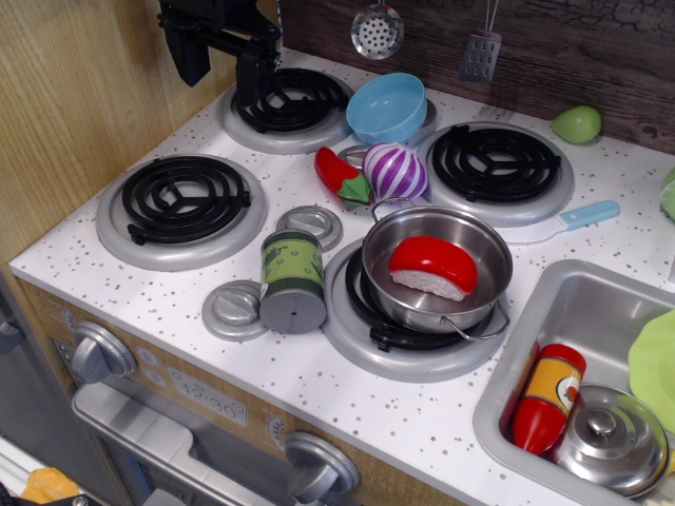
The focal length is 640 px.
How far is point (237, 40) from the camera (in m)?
0.460
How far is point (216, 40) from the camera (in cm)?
46.2
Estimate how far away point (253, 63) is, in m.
0.448
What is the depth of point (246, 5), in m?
0.453
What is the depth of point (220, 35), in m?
0.462
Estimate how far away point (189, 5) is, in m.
0.451
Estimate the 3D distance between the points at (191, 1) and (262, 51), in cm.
5.7
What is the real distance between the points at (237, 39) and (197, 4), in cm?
3.7
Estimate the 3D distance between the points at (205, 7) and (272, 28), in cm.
4.7
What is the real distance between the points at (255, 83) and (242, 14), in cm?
4.8
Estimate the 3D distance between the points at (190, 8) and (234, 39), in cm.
3.6
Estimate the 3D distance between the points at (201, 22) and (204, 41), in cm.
2.7
